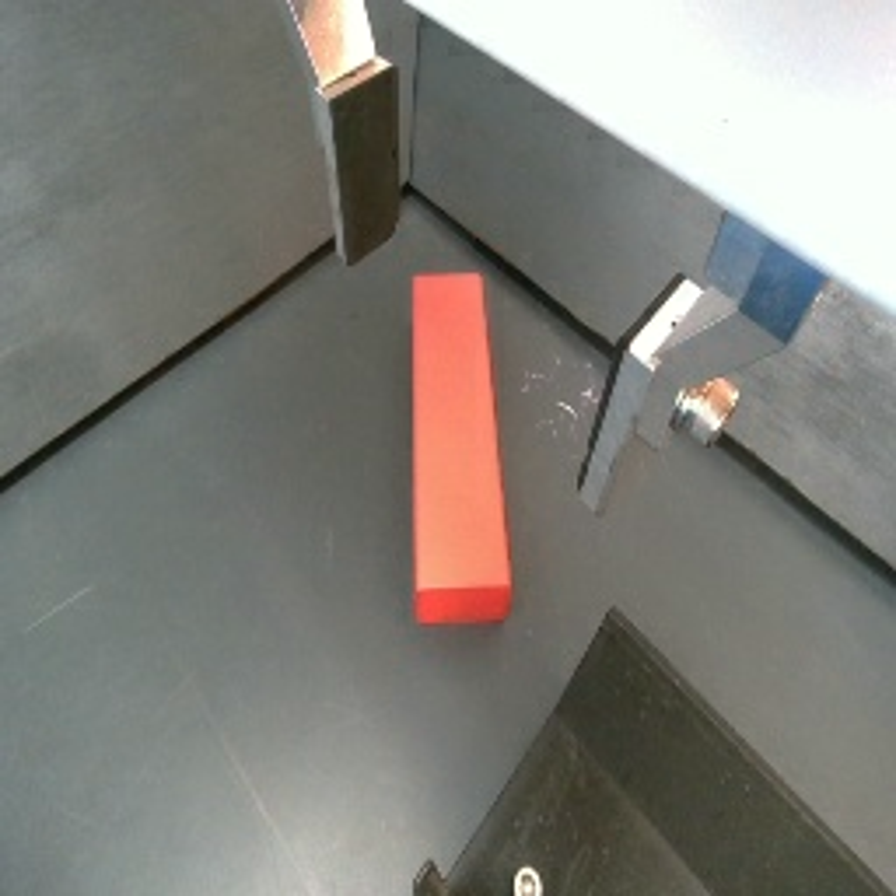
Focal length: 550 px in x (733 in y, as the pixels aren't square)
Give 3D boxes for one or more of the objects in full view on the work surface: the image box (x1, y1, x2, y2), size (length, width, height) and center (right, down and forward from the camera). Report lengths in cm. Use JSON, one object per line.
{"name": "red rectangular block", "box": [413, 273, 511, 623], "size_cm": [15.1, 4.0, 2.6], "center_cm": [0.3, -0.5, 28.0]}

